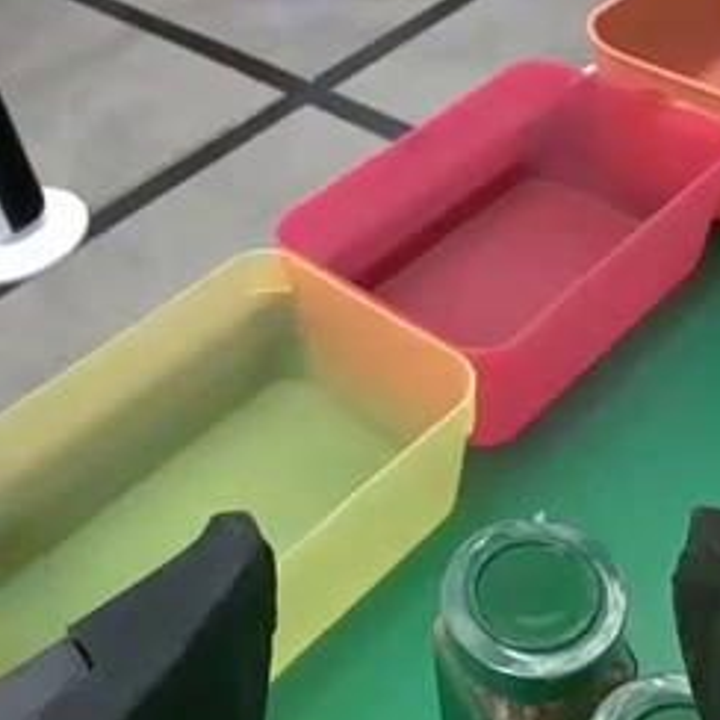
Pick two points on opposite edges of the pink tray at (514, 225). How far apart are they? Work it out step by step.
True span ≈ 13.9 cm
Edges: (439, 115), (633, 322)
Span in pixels = sqrt((633 - 439)^2 + (322 - 115)^2) = 284 px
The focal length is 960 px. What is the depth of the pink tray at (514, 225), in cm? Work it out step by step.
Distance = focal length * true span / span in pixels = 960 * 13.9 / 284 = 47.0 cm
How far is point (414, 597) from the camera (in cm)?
35.7
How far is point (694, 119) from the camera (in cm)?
44.4
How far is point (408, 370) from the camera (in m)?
0.374
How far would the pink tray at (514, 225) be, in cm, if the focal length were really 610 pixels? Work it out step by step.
Distance = focal length * true span / span in pixels = 610 * 13.9 / 284 = 29.9 cm
